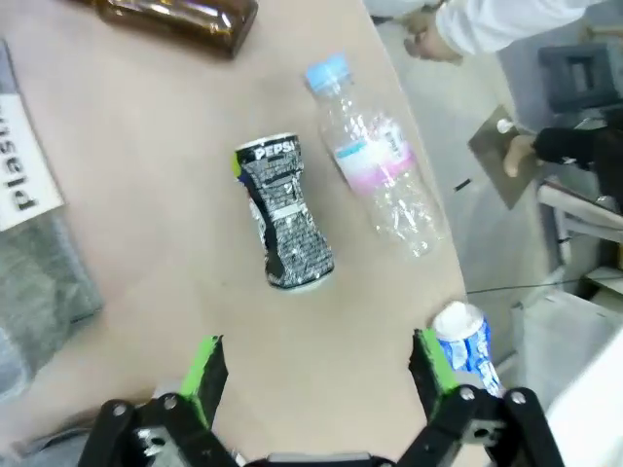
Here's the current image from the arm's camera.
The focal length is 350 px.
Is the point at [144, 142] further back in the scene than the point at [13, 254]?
yes

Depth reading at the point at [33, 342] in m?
0.16 metres

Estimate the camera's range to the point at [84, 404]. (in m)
0.26 metres

